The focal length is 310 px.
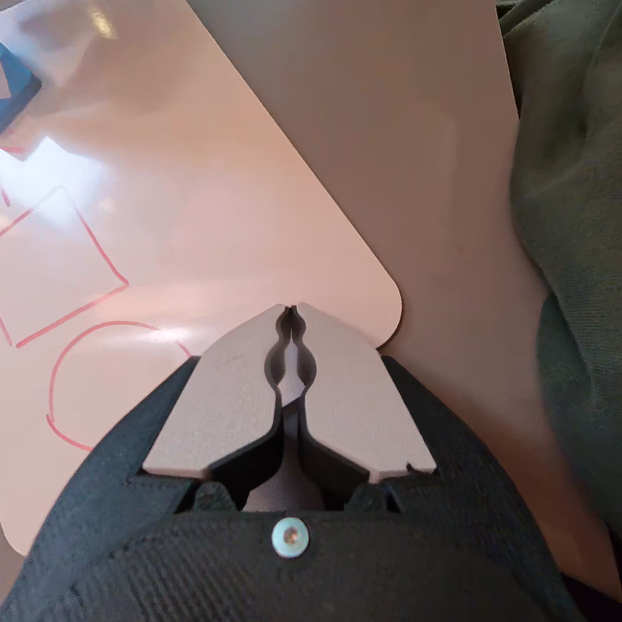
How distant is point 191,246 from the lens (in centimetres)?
16.2

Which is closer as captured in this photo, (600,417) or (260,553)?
(260,553)

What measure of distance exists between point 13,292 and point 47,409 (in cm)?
7.2

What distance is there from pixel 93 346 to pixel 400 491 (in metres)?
0.166

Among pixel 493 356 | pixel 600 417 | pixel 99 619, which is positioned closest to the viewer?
pixel 99 619

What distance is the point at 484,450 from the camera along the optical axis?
0.227 ft

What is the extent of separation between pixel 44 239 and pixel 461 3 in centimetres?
26.1

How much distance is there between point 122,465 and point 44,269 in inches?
6.52

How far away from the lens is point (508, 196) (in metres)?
0.152

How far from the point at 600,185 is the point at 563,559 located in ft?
0.467

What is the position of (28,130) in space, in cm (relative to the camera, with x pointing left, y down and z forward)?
(17.7, -11.2, 18.7)

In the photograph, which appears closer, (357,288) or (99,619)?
(99,619)

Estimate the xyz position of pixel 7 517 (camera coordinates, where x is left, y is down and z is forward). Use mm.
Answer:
(158, 107, 142)

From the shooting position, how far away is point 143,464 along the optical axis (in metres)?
0.061

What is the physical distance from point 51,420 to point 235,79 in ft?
0.697

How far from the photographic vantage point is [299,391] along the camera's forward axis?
0.466ft

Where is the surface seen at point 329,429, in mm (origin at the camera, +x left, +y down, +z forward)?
(-4, 28, 72)

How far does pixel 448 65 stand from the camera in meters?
0.168

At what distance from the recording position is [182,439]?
0.218 ft

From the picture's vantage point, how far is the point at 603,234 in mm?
113

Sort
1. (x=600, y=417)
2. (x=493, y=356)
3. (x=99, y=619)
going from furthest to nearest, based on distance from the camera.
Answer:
(x=493, y=356)
(x=600, y=417)
(x=99, y=619)

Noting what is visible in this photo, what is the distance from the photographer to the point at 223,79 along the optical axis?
180mm

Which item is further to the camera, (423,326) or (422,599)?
(423,326)
